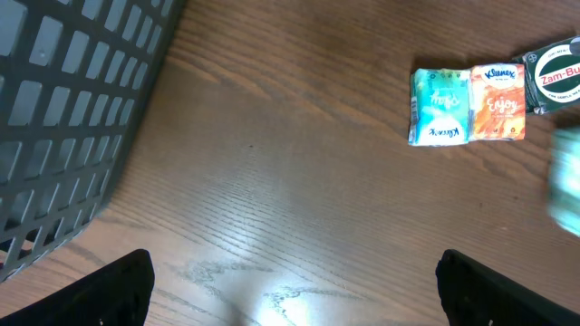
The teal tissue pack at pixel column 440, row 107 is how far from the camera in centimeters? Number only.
28.2
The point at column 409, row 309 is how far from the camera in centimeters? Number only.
33.5
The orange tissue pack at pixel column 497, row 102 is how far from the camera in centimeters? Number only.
28.0
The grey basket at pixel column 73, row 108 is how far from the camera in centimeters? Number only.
19.7
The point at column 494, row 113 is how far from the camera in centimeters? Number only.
28.1
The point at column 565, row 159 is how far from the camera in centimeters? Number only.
31.5
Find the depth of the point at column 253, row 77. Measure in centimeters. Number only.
32.0
